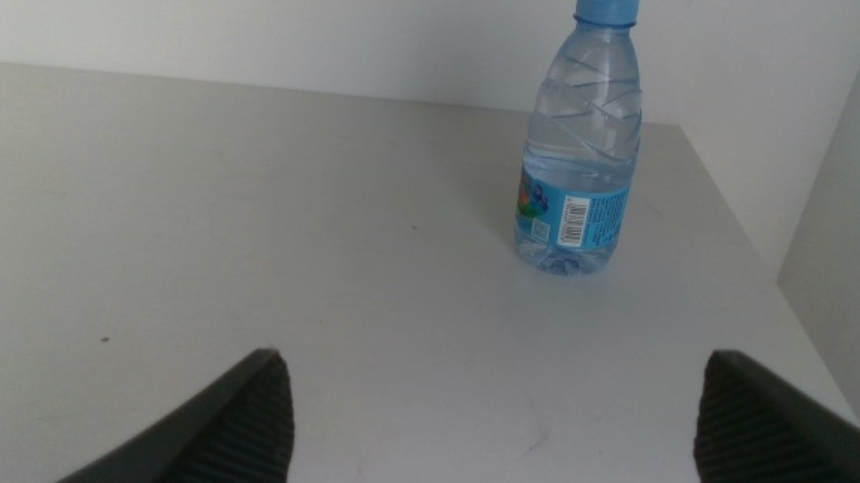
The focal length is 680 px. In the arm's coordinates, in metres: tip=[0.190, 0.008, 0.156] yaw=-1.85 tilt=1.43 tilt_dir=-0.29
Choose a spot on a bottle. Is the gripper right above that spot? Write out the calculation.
Bottle: at (581, 147)
Spot straight below the gripper: below the picture
Gap right in the picture ≈ 0.063 m
Gap up in the picture ≈ 0.260 m
Picture right, in the arm's axes = (cos(yaw), sin(yaw)) = (cos(-1.85), sin(-1.85)) = (-0.276, -0.961)
Picture up, in the arm's axes = (-sin(yaw), cos(yaw)) = (0.961, -0.276)
Move = gap right · picture right + gap up · picture up = 0.063 · (-0.276, -0.961) + 0.260 · (0.961, -0.276) = (0.232, -0.132) m
New position = tip + move = (0.190, 0.008) + (0.232, -0.132) = (0.422, -0.124) m
Distance to move = √(0.232² + (-0.132)²) = 0.267 m
Lined up (within 0.02 m)? 0.267 ≥ 0.02, so no
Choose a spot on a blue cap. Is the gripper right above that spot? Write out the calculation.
Blue cap: at (607, 3)
Spot straight below the gripper: below the picture
Gap right in the picture ≈ 0.063 m
Gap up in the picture ≈ 0.264 m
Picture right, in the arm's axes = (cos(yaw), sin(yaw)) = (cos(-1.85), sin(-1.85)) = (-0.276, -0.961)
Picture up, in the arm's axes = (-sin(yaw), cos(yaw)) = (0.961, -0.276)
Move = gap right · picture right + gap up · picture up = 0.063 · (-0.276, -0.961) + 0.264 · (0.961, -0.276) = (0.236, -0.133) m
New position = tip + move = (0.190, 0.008) + (0.236, -0.133) = (0.426, -0.125) m
Distance to move = √(0.236² + (-0.133)²) = 0.271 m
Lined up (within 0.02 m)? 0.271 ≥ 0.02, so no
